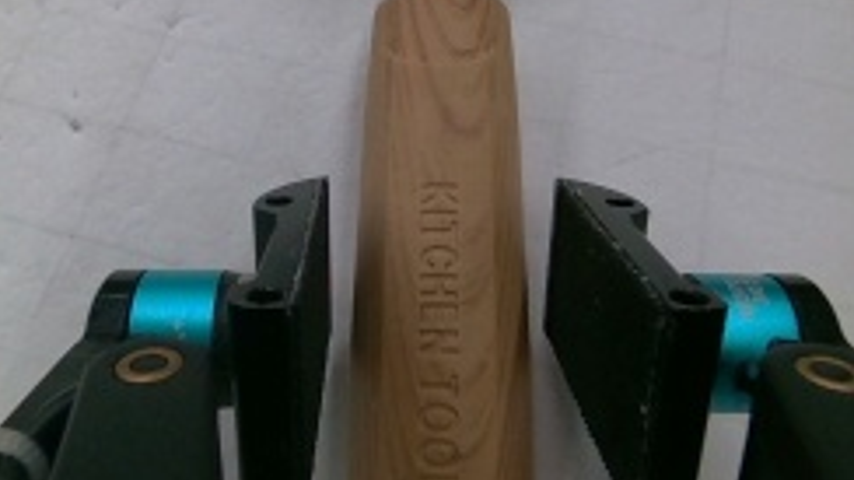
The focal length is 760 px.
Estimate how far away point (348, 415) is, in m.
0.096
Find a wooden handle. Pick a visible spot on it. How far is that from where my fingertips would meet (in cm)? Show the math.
Where the fingertips would meet: at (432, 257), depth: about 11.4 cm
Wooden handle: at (442, 408), depth: about 8.5 cm
Ahead = object depth - fingertip depth = 8.5 - 11.4 = -2.9 cm
Right of the fingertips: about -0.1 cm
Down from the fingertips: about 1.5 cm
Straight-line distance = sqrt(ahead^2 + right^2 + down^2) = sqrt((-2.9)^2 + (-0.1)^2 + 1.5^2) = 3.3 cm
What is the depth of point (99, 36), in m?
0.138
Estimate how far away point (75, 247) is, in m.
0.122
